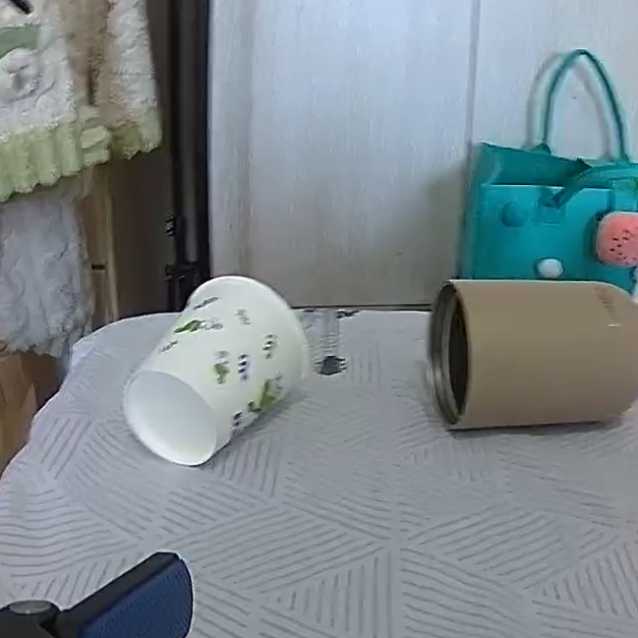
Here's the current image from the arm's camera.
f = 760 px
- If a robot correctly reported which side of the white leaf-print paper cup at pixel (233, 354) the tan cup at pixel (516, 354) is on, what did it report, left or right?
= right
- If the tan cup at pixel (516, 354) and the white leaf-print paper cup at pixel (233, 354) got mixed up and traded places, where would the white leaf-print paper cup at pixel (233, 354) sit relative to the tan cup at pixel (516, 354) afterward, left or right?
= right
